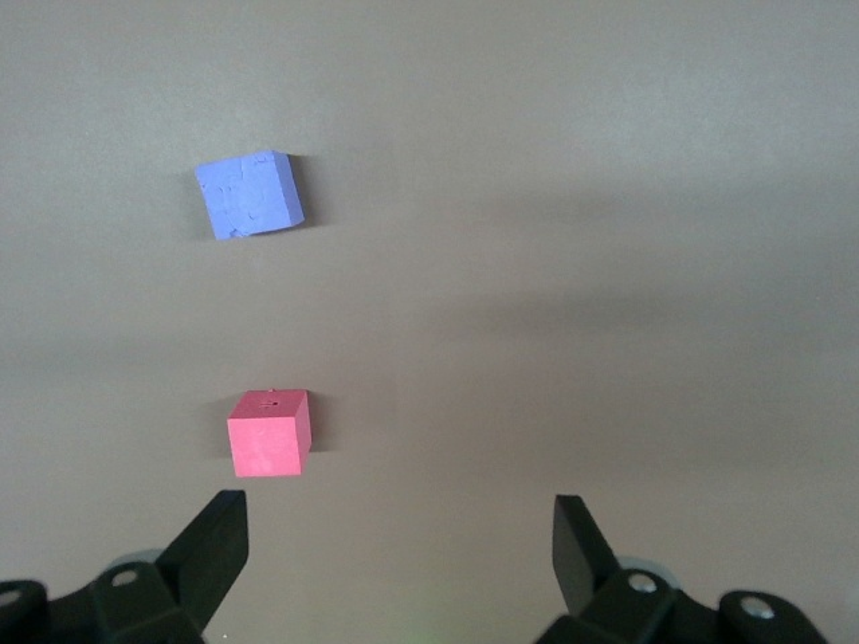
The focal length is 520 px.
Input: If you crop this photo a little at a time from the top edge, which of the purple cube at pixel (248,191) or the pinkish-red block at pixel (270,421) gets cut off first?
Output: the purple cube
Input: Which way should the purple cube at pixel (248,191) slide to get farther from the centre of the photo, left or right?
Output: left
